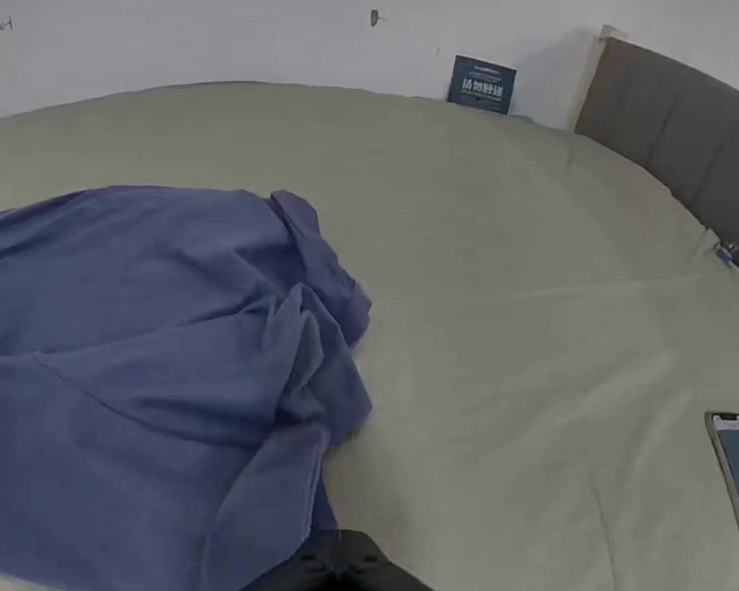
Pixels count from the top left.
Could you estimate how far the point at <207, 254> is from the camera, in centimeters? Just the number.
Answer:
24.3
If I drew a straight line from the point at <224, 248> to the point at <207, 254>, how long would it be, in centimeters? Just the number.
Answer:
1.1
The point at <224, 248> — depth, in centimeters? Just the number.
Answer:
24.6
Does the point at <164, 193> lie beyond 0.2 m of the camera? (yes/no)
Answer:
Yes.
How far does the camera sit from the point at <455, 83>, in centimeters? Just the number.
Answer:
95.7
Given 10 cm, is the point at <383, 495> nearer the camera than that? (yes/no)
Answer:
No.
